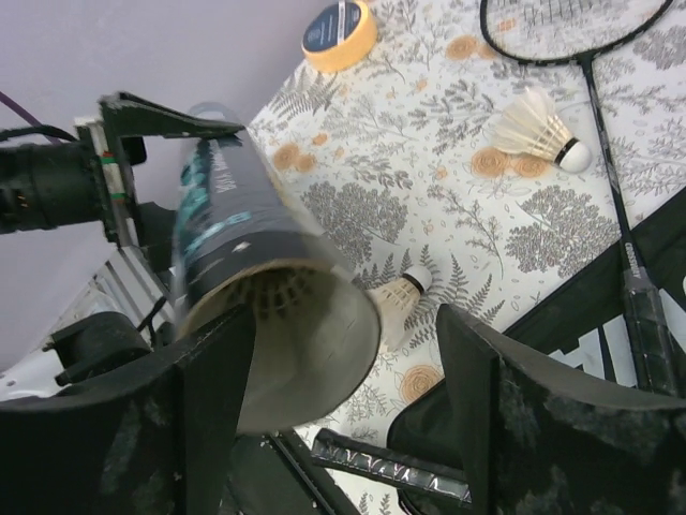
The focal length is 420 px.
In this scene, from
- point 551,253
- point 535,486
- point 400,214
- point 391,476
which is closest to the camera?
point 535,486

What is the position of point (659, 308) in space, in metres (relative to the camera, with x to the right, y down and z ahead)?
(0.222, 0.033, 0.295)

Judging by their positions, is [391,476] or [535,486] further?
[391,476]

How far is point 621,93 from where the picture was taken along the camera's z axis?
1.305ft

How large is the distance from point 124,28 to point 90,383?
1.980 ft

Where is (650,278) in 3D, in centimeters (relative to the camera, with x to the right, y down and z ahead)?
(22.4, 1.2, 30.7)

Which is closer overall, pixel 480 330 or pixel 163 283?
pixel 480 330

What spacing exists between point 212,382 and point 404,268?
1.094ft

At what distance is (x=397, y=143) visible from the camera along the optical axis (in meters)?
0.499

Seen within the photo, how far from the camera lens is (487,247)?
0.396m

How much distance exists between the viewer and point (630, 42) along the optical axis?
0.416 meters

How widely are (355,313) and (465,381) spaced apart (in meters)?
0.043

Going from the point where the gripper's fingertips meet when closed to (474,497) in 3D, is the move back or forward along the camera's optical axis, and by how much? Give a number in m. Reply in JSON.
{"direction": "back", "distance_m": 0.040}

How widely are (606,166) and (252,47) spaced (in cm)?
53.2

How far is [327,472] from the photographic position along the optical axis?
0.378m

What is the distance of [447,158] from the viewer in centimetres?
45.7

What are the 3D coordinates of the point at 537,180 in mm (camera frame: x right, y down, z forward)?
(183, -78, 401)

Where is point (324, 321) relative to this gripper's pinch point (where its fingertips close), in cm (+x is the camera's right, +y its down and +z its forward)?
(-0.7, 0.2, 0.5)

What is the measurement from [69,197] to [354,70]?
0.436 m

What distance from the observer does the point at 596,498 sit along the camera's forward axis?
6.0 centimetres

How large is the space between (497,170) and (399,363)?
0.217m

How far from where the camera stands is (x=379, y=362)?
39.8 cm

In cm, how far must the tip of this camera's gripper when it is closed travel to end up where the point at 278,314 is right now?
3.0

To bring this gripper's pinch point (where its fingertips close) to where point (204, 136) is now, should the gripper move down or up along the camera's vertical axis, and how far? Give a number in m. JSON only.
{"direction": "up", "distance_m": 0.101}

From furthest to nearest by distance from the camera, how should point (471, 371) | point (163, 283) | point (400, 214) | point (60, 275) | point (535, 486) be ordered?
point (60, 275)
point (163, 283)
point (400, 214)
point (471, 371)
point (535, 486)

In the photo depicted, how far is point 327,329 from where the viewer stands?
153 millimetres

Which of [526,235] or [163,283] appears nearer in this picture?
[526,235]
